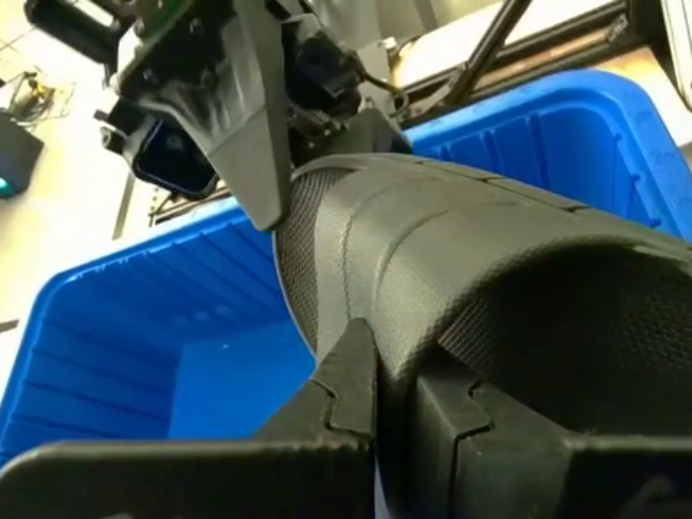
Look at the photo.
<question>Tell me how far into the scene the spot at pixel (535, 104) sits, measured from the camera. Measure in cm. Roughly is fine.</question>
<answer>32 cm.</answer>
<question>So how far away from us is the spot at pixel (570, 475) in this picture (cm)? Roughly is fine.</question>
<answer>4 cm.</answer>
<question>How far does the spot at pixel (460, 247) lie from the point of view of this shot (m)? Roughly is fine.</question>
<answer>0.09 m.</answer>
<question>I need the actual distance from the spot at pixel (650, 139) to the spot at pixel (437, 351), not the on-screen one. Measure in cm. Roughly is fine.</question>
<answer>25 cm.</answer>
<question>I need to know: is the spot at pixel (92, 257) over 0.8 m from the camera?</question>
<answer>No.</answer>
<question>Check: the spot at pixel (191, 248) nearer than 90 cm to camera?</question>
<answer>Yes.</answer>
